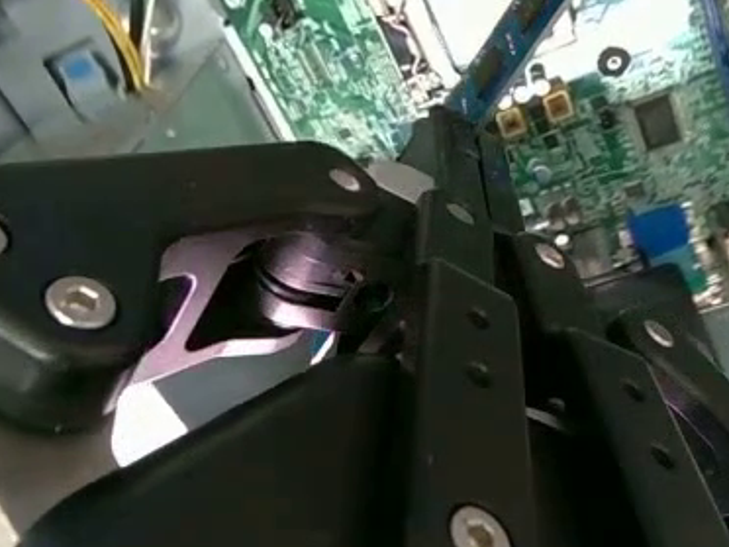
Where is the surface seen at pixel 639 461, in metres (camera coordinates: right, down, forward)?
(0.030, 0.020, 0.084)

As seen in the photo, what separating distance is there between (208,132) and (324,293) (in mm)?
160

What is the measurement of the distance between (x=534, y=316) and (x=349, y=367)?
3.6 cm

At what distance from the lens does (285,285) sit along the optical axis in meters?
0.12

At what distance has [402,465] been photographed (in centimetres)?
7.2

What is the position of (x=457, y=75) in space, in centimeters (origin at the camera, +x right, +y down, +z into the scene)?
(3.4, -7.2, 27.8)

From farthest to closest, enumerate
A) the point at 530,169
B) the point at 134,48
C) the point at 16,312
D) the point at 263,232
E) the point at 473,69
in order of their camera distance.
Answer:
the point at 530,169 > the point at 134,48 > the point at 473,69 > the point at 263,232 > the point at 16,312

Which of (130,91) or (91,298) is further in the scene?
(130,91)

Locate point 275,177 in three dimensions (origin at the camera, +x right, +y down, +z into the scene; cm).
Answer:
(-1.3, -1.4, 11.1)

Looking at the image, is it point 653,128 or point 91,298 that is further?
point 653,128

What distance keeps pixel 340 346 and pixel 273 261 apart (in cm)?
1.6

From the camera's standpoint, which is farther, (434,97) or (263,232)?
(434,97)

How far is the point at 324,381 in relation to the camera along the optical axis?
85 millimetres

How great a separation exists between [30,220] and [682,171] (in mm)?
270

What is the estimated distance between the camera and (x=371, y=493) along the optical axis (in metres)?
0.07

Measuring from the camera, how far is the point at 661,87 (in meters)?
0.28

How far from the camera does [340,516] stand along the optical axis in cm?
7.1

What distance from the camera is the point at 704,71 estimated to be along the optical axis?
0.27 metres

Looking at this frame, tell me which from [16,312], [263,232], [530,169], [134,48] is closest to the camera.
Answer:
[16,312]

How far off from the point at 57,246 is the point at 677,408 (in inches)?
3.39

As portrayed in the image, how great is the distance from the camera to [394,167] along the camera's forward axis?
0.14 meters

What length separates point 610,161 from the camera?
299mm

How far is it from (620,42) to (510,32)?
113 mm
